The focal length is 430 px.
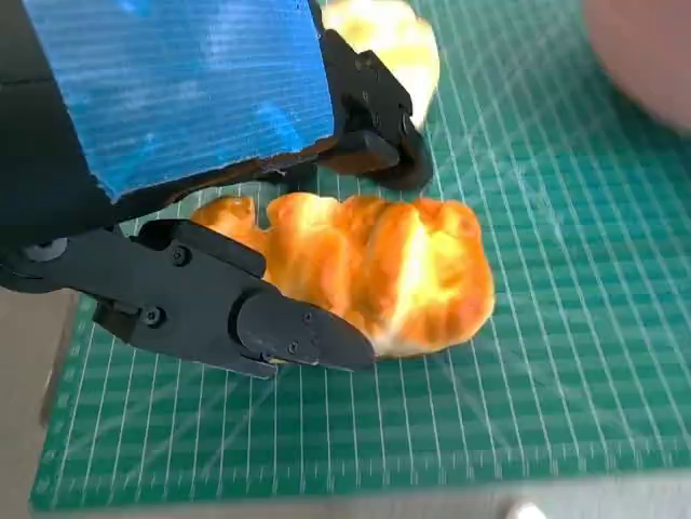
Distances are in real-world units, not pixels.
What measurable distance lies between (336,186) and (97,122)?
15.2cm

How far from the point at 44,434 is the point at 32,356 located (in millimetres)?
34

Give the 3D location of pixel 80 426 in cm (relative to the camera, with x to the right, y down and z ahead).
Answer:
(-9.9, 6.2, 15.8)

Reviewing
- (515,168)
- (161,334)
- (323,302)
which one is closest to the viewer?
(161,334)

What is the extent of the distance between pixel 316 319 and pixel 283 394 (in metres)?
0.065

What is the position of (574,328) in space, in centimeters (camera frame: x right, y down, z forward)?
(9.1, 2.6, 16.7)

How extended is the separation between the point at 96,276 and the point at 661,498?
0.180m

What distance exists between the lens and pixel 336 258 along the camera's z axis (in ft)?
0.454

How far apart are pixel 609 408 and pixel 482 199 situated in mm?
98

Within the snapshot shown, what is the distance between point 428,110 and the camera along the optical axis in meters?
0.222

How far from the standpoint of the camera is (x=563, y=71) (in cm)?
23.3

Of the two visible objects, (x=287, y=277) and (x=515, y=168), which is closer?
(x=287, y=277)

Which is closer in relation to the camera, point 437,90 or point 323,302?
point 323,302

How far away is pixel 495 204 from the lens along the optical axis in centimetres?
19.4

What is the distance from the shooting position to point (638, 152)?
205mm

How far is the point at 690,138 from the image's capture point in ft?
0.682

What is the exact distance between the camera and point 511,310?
0.561 feet

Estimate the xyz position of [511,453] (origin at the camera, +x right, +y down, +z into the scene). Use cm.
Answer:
(5.9, 6.7, 14.8)

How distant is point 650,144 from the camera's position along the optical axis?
207mm

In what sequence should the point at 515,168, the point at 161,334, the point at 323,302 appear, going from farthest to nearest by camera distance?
the point at 515,168
the point at 323,302
the point at 161,334

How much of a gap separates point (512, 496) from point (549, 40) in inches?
9.53

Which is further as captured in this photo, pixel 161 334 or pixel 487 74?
pixel 487 74

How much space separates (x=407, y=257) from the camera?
0.132 m
